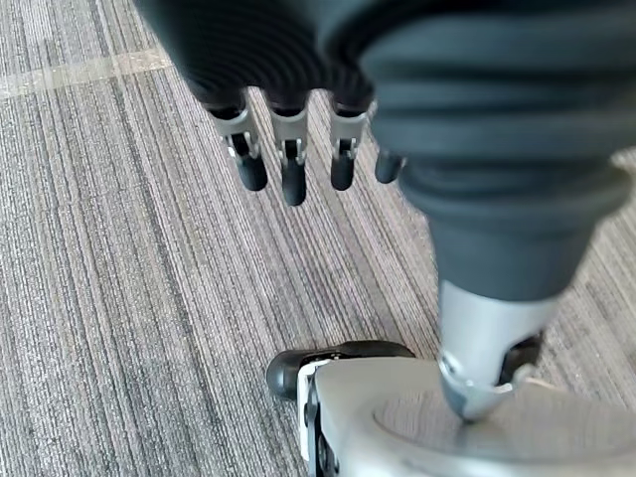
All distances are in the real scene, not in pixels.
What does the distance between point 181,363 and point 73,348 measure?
0.438 ft

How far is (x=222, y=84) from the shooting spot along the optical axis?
0.276ft

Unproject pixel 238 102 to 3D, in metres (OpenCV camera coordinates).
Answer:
(-0.031, -0.052, 0.108)

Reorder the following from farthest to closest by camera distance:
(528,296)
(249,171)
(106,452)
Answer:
(106,452), (249,171), (528,296)

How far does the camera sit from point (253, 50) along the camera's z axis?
0.224 ft

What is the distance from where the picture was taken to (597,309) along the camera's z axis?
1.574ft

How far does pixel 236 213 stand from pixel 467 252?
421 millimetres

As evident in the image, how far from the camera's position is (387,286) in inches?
17.86

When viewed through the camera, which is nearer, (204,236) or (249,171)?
(249,171)

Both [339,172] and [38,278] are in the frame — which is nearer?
[339,172]

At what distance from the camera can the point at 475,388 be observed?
0.099 m

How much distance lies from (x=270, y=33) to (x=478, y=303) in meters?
0.081

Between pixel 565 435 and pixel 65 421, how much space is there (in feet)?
1.633

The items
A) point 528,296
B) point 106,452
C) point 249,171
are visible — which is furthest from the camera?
point 106,452

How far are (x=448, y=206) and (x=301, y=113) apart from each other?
0.347 ft

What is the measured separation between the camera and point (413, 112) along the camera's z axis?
0.178ft

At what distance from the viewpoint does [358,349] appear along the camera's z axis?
1.301 ft

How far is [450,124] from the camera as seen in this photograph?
52mm

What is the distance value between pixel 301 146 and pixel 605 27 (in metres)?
0.132

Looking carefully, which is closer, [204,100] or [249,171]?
[204,100]

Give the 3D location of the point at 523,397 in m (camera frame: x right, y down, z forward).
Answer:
(0.089, 0.067, 0.136)

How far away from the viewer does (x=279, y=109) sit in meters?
0.136

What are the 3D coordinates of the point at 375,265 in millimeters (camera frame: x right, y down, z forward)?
(76, 27, 460)
